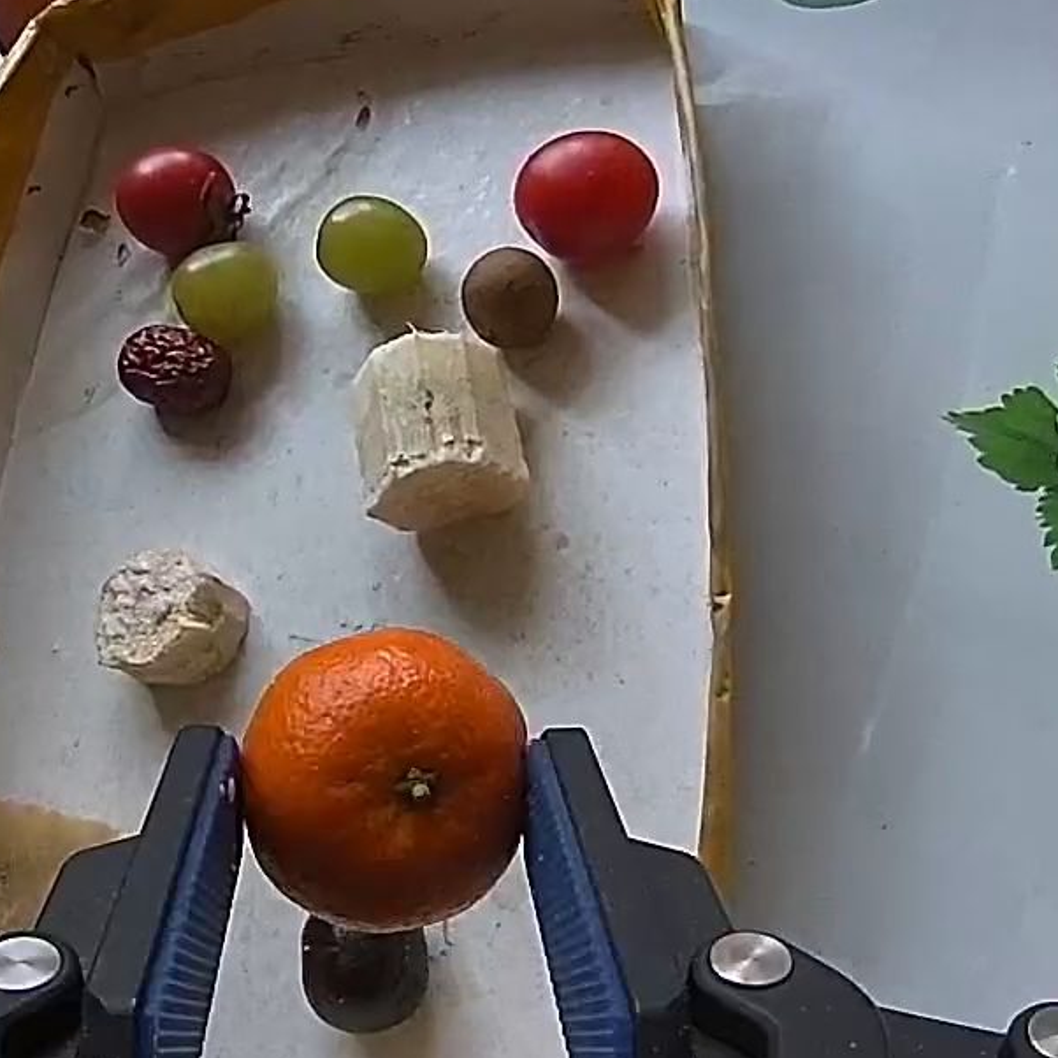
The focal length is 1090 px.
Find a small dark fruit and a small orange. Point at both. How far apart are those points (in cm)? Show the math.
Small dark fruit: pixel (174, 368), depth ≈ 25.7 cm
Small orange: pixel (380, 756), depth ≈ 11.7 cm
Gap in the image plane ≈ 7.5 cm
Depth gap = 25.7 - 11.7 = 14.0 cm
Straight-line distance = √(gap in the image plane² + depth gap²) = √(7.5² + 14.0²) = 15.9 cm
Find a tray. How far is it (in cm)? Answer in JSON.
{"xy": [341, 58], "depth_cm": 30.4}
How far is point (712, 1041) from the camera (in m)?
0.07
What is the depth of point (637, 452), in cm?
22.4
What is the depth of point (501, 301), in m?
0.23
